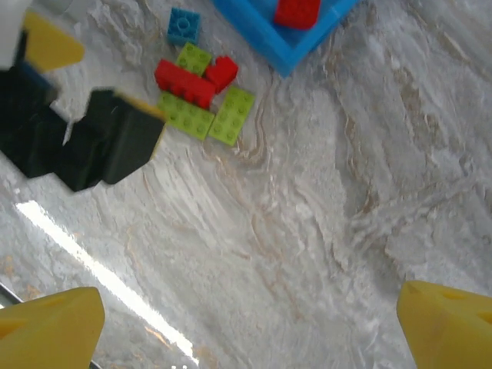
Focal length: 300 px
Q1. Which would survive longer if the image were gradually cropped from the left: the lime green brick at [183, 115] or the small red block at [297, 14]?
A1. the small red block

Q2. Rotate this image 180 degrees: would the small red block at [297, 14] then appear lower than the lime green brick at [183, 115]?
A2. yes

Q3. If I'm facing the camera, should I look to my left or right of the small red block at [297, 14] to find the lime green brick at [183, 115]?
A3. right

